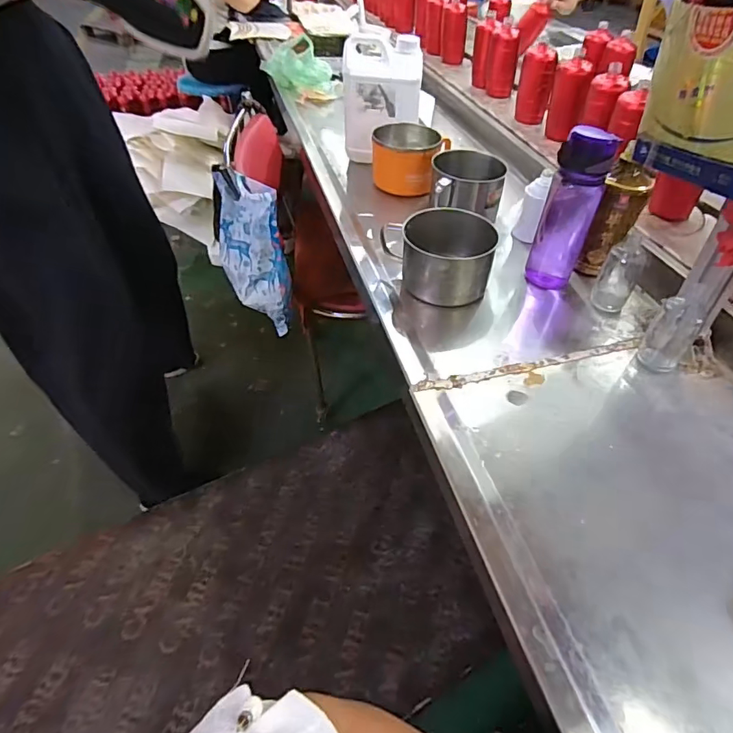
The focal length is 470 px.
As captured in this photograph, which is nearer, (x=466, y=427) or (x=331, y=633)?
(x=466, y=427)

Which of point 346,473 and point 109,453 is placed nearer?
point 109,453

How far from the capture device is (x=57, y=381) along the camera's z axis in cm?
92.4

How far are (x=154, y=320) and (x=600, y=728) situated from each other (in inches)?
40.75

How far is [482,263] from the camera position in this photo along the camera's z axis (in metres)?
0.642

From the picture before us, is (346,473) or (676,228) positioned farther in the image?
(346,473)

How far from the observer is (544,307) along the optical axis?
27.95 inches

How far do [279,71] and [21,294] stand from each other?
0.882 metres

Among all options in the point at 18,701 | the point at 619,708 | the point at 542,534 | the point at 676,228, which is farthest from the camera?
the point at 18,701

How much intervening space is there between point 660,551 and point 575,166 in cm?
45.7

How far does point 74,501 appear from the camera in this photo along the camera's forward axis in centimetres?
119.4

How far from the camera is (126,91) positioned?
2.325 meters

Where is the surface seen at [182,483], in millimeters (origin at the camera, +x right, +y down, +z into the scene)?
(-440, 280, 1241)

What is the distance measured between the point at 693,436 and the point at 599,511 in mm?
182

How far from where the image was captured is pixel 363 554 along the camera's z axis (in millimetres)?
1012

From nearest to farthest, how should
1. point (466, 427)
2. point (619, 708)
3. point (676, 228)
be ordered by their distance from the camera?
point (619, 708) → point (466, 427) → point (676, 228)

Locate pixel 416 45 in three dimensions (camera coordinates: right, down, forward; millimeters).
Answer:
(98, -607, 836)

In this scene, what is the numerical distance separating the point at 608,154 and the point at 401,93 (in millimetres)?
490

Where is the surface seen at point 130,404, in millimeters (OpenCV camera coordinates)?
(-492, 74, 1074)

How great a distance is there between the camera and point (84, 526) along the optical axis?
1.172 m

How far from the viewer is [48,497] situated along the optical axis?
1199 mm

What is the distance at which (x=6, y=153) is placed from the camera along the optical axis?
0.751 metres

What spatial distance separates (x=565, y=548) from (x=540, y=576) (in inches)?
1.64
